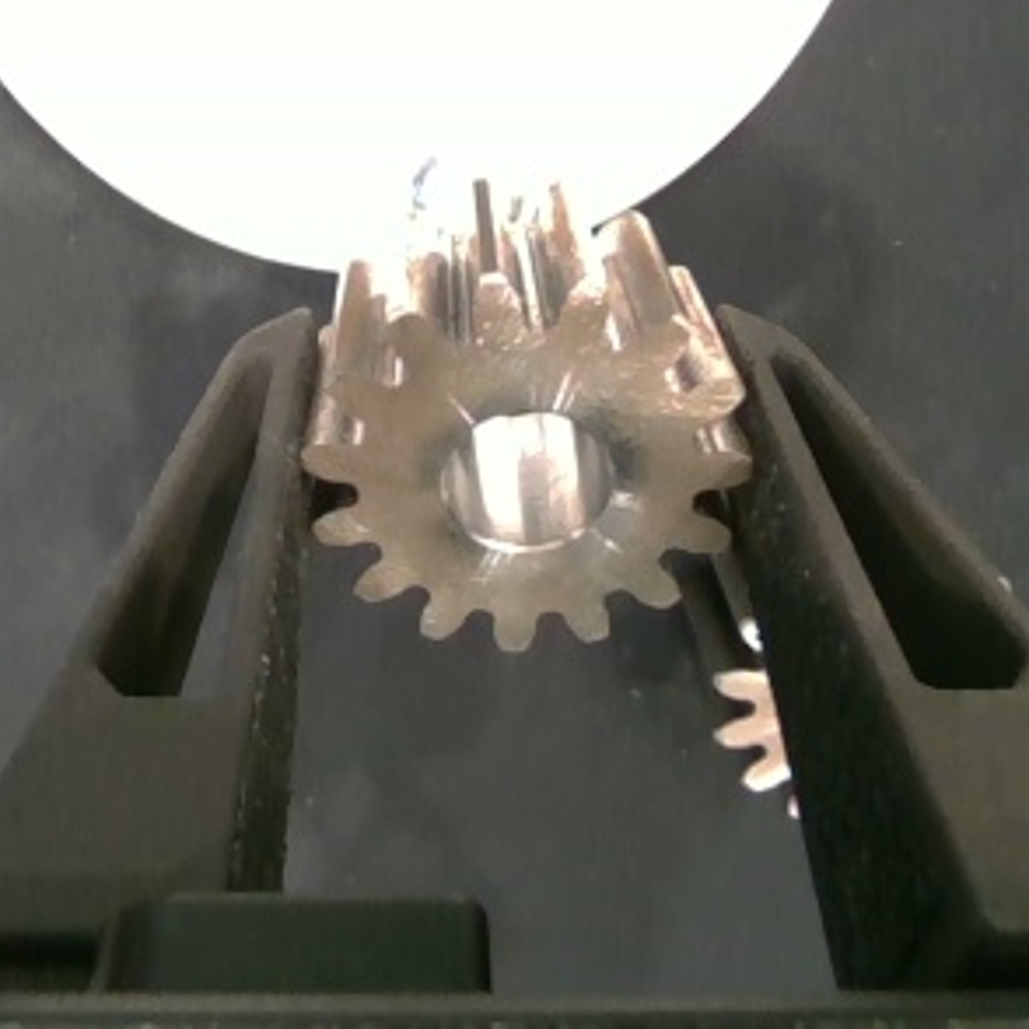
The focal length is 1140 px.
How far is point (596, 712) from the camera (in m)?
0.206
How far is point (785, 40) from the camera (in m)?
0.156
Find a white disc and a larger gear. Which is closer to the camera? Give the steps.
White disc: pixel (253, 78), depth ≈ 16.3 cm
Larger gear: pixel (533, 393), depth ≈ 10.1 cm
Depths: 10.1 < 16.3
Answer: larger gear
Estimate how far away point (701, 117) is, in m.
0.160
